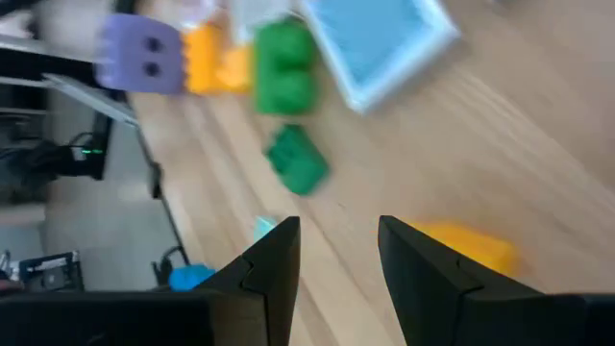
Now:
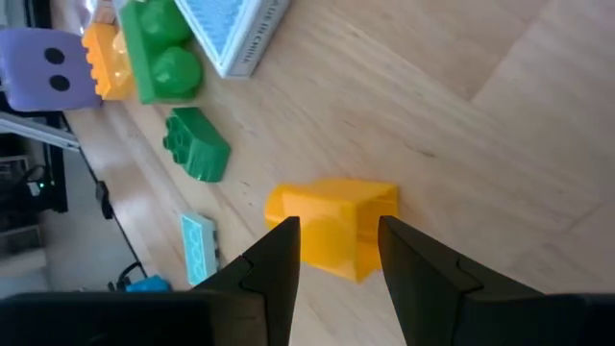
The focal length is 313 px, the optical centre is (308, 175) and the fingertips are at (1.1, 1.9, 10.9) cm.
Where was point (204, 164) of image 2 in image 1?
[300, 178]
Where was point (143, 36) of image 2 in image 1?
[274, 55]
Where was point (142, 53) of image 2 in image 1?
[267, 68]
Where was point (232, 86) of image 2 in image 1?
[350, 117]
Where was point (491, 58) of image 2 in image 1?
out of view
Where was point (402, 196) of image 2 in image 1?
[517, 254]
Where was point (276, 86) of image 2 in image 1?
[401, 127]
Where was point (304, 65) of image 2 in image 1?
[439, 119]
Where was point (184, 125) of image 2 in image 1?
[291, 140]
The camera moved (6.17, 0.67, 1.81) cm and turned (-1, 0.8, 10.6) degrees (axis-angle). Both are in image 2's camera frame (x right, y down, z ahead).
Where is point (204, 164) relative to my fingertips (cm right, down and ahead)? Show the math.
In image 1: (300, 178)
Lens distortion: small
With the camera's turn undone = (300, 178) rotated by (1, -0.8, -10.6) degrees = (296, 174)
Parallax in x = 296 - 204 = 92 px
Pixels from centre = 296 - 308 = -12 px
Depth = (focal length * move right - pixels from centre * move ahead) / parallax = (313 * 6.17 - (-12) * 1.81) / 92 = (1931.21 - (-21.72)) / 92 = 1952.93 / 92 = 21.2 cm
Right of the camera = (x - centre x) * depth / focal length = (204 - 308) * 21.2 / 313 = -7.0 cm
Down from the camera = (y - centre y) * depth / focal length = (164 - 175) * 21.2 / 313 = -0.7 cm
Offset = (right, down, depth) - fingertips = (-7.0, -0.7, 21.2) - (1.1, 1.9, 10.9) = (-8.1, -2.6, 10.3) cm
Would the fingertips close on that exact spot? no
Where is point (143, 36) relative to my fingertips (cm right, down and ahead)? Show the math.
In image 1: (274, 55)
Lens distortion: small
With the camera's turn undone = (274, 55) rotated by (1, -0.8, -10.6) degrees = (247, 57)
Parallax in x = 247 - 143 = 104 px
Pixels from centre = 247 - 308 = -61 px
Depth = (focal length * move right - pixels from centre * move ahead) / parallax = (313 * 6.17 - (-61) * 1.81) / 104 = (1931.21 - (-110.41)) / 104 = 2041.62 / 104 = 19.6 cm
Right of the camera = (x - centre x) * depth / focal length = (143 - 308) * 19.6 / 313 = -10.3 cm
Down from the camera = (y - centre y) * depth / focal length = (36 - 175) * 19.6 / 313 = -8.7 cm
Offset = (right, down, depth) - fingertips = (-10.3, -8.7, 19.6) - (1.1, 1.9, 10.9) = (-11.4, -10.6, 8.7) cm
Would the fingertips close on that exact spot? no
